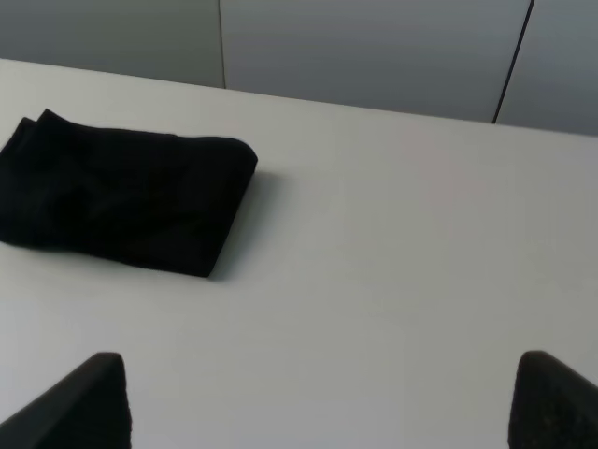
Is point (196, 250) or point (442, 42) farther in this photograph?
point (442, 42)

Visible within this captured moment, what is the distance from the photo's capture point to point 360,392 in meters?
0.415

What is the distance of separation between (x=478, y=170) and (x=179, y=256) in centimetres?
33.1

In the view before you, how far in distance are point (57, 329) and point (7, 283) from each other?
2.40 inches

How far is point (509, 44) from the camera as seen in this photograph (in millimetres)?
708

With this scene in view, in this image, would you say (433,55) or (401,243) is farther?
(433,55)

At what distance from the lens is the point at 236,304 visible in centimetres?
45.5

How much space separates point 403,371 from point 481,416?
0.202ft

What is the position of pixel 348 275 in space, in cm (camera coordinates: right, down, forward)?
(4.1, 4.3, 48.7)

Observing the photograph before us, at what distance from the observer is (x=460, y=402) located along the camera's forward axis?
1.361ft

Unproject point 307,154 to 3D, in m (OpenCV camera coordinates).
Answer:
(0.007, -0.074, 0.597)

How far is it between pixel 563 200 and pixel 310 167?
0.258 m

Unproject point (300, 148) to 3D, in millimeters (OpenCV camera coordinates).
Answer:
(-1, -82, 604)

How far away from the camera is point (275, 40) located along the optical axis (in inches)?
29.64

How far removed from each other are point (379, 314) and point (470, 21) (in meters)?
0.420

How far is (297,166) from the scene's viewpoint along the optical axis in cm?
58.0

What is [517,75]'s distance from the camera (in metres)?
0.733

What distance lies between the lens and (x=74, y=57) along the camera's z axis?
0.828m

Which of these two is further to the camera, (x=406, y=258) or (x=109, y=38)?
(x=109, y=38)

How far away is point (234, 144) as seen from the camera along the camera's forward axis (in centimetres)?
53.4

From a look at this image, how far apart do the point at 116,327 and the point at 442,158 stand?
0.374 m
